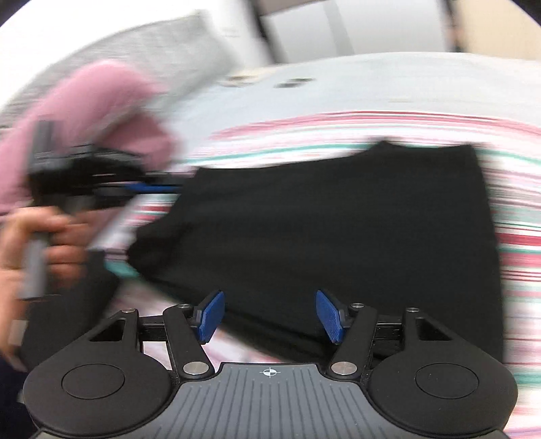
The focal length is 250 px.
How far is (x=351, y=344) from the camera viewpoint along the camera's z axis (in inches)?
2.71

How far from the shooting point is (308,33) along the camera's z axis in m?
1.512

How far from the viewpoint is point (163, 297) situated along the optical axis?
0.276m

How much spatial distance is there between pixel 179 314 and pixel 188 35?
1.647m

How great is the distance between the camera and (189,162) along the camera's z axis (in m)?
0.573

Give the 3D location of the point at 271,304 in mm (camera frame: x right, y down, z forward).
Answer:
(-2, 62, 223)

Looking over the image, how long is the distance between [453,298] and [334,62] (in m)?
1.182

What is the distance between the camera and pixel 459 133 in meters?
0.305

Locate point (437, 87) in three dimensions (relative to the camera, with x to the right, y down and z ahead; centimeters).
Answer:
(41.2, -37.1, 46.1)

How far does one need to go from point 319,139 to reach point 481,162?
0.274 metres

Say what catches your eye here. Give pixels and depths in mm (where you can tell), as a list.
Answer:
- striped blanket (521, 209)
- black pants (338, 230): 254 mm

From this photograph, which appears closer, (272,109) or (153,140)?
(153,140)

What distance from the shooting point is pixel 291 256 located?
0.253 m

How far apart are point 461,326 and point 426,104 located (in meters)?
0.461

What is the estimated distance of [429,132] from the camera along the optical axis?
0.331 meters

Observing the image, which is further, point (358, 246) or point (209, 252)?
point (209, 252)

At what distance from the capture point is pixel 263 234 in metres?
0.287

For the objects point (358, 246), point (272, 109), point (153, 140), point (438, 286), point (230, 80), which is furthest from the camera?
point (230, 80)
